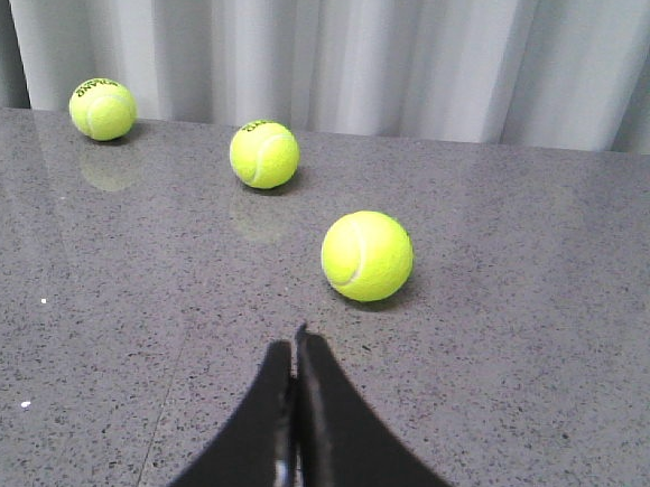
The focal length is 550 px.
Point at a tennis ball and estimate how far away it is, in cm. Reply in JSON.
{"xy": [367, 249], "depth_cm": 37.8}
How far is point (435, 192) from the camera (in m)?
0.562
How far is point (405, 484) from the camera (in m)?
0.065
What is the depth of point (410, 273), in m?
0.403
